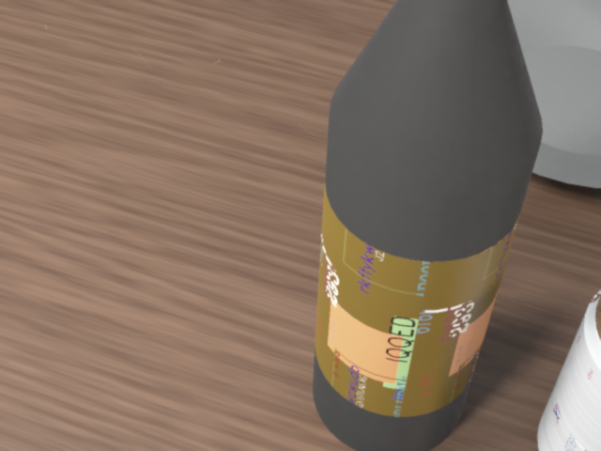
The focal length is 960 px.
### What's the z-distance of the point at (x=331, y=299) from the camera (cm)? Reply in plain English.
The distance from the camera to the point at (x=331, y=299) is 39.5 cm.

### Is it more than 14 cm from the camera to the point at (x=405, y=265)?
yes

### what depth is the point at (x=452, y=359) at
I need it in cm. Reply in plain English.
The point at (x=452, y=359) lies at roughly 40.1 cm from the camera.

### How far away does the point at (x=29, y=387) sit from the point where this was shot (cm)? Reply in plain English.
The distance from the camera to the point at (x=29, y=387) comes out to 47.9 cm.

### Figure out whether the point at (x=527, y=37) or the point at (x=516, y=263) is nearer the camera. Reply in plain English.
Looking at the point at (x=516, y=263) and the point at (x=527, y=37), what sits nearer the lens is the point at (x=516, y=263).

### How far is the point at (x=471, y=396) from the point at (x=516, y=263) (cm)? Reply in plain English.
Going straight from the point at (x=471, y=396) to the point at (x=516, y=263) covers 9.3 cm.

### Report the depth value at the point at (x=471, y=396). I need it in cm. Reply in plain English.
The distance from the camera to the point at (x=471, y=396) is 48.2 cm.

